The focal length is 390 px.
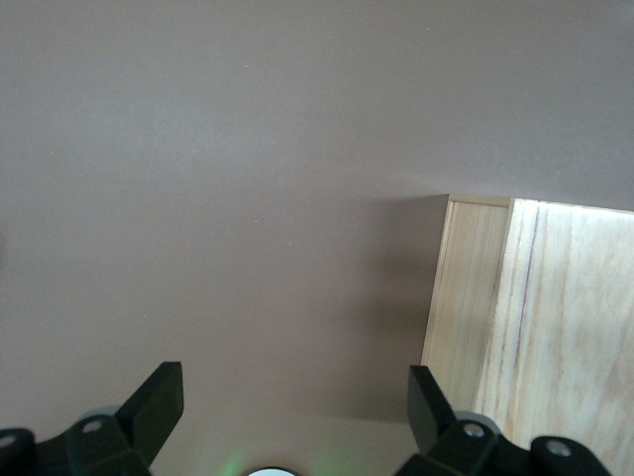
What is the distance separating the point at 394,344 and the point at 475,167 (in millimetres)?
324

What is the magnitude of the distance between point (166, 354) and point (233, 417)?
6.33 inches

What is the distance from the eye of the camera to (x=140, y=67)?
590 mm

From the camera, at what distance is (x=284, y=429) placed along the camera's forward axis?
0.676m

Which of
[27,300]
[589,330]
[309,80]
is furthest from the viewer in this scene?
[27,300]

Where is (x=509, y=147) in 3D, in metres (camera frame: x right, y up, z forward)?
(0.307, 0.154, 0.617)

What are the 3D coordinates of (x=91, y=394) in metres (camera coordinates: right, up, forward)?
(-0.396, -0.263, 0.660)

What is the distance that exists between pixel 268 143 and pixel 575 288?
46.0 cm

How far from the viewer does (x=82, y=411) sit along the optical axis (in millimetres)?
663

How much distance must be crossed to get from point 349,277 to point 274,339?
165 millimetres

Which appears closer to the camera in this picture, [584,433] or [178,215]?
[584,433]

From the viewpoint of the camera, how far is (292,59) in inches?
23.32

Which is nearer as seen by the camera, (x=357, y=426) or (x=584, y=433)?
(x=584, y=433)

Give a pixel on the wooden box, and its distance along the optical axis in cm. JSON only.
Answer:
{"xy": [555, 317], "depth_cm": 43.5}

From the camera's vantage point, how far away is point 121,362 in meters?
0.653

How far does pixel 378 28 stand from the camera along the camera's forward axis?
58.8 centimetres

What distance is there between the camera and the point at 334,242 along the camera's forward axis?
63.2cm

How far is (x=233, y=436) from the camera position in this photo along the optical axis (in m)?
0.675
